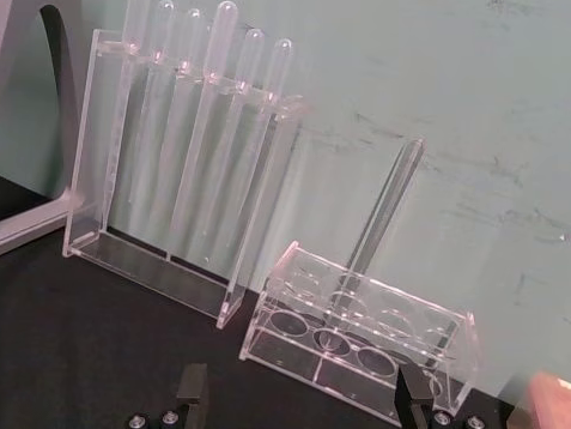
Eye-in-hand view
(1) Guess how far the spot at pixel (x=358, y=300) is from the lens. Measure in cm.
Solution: From the viewpoint of this photo, the spot at pixel (x=358, y=300) is 40.6 centimetres away.
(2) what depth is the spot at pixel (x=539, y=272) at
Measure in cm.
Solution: The range from the camera to the spot at pixel (x=539, y=272) is 36.4 centimetres.
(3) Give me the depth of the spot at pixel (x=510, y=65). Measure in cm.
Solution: The z-distance from the camera to the spot at pixel (x=510, y=65) is 33.0 centimetres.
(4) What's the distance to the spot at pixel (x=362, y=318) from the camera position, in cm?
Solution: The z-distance from the camera to the spot at pixel (x=362, y=318) is 40.8 centimetres.
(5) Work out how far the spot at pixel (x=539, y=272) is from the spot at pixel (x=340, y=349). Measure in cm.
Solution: The spot at pixel (x=539, y=272) and the spot at pixel (x=340, y=349) are 16.7 centimetres apart.
